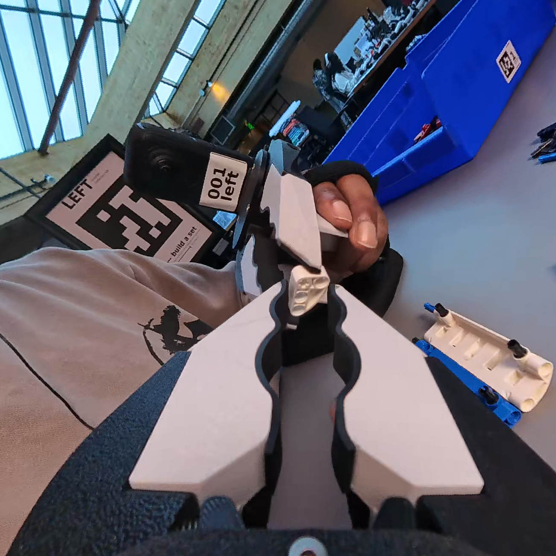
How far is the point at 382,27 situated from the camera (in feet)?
11.66

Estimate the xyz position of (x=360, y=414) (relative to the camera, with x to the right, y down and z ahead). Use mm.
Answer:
(19, 31, 72)

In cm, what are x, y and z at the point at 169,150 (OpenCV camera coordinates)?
(-7.0, -8.2, 24.9)

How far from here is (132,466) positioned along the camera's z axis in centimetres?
6.5

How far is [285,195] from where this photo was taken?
0.17 m

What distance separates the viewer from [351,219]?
0.19m

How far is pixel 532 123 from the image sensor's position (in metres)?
0.32

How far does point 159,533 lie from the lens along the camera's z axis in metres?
0.05

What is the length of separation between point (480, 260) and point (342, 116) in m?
3.79

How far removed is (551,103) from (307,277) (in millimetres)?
341

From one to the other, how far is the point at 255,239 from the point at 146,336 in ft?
0.64

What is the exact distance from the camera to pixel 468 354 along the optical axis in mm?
184

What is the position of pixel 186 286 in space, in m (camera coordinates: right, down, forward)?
(-0.109, 0.014, 0.441)

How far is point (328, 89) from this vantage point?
3972mm

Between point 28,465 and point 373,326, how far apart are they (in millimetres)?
238

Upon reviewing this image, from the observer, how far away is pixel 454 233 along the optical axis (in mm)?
297
